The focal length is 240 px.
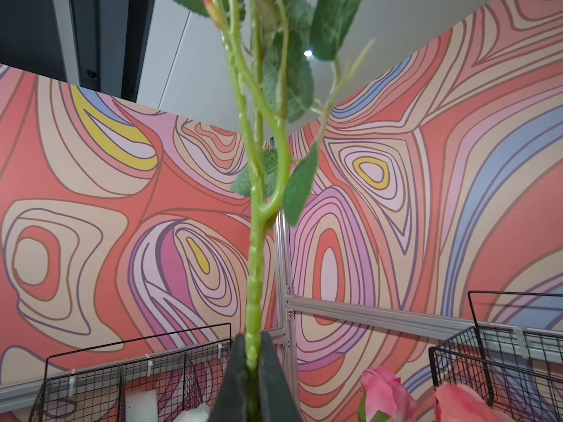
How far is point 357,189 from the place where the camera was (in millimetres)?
602

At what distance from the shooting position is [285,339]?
0.678 m

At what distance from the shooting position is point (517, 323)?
389mm

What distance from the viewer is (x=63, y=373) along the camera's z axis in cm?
38.1

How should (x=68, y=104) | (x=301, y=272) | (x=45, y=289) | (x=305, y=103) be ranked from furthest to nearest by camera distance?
(x=301, y=272) → (x=68, y=104) → (x=45, y=289) → (x=305, y=103)

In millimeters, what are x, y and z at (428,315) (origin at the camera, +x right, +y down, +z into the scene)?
(244, 167, 441)

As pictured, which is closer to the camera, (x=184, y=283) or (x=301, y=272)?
(x=184, y=283)

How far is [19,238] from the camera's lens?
374 mm

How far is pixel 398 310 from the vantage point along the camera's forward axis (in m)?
0.485

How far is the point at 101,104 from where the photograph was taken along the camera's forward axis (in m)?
0.501

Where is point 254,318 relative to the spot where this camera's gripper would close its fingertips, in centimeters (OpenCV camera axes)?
(0.5, -1.7, -1.5)

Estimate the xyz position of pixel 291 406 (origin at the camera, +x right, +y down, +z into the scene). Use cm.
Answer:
(0.2, 4.6, 6.1)

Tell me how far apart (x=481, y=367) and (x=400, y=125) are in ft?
1.364

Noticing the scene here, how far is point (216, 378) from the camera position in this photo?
55.2 cm

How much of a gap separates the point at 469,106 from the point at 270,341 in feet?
1.763

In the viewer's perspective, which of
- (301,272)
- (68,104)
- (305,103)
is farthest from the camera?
(301,272)

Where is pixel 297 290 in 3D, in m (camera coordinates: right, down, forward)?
(0.039, 0.219, 0.709)

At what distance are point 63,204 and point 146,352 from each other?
0.340 m

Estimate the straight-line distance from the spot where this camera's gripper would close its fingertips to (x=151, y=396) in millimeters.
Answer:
433

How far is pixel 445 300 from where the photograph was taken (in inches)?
17.82

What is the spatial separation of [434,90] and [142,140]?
64.2 centimetres

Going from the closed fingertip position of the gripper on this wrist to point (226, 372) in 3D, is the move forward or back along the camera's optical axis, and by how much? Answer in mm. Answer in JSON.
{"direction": "back", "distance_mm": 23}

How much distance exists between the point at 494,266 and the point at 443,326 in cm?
11.6

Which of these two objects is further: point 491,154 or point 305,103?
point 491,154

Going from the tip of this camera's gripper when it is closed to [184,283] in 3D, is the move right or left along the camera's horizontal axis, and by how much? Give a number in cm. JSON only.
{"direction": "left", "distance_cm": 22.6}

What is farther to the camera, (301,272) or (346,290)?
(301,272)

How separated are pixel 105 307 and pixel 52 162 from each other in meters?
0.301
